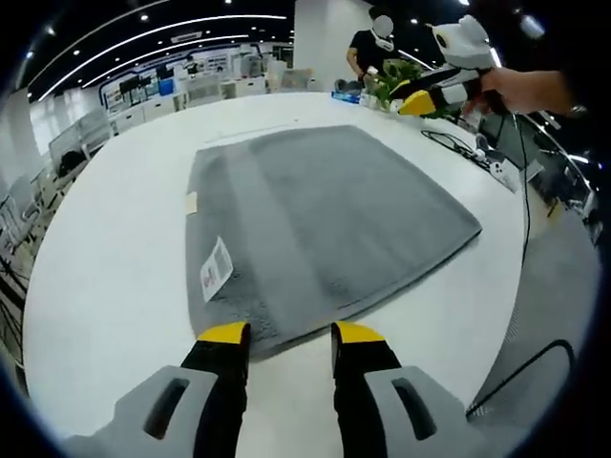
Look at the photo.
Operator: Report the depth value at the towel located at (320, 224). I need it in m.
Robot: 0.211 metres.
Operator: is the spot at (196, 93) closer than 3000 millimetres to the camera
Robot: Yep.
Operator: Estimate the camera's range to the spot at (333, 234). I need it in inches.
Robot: 8.0 inches.
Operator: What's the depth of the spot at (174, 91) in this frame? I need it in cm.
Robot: 203.2 centimetres.
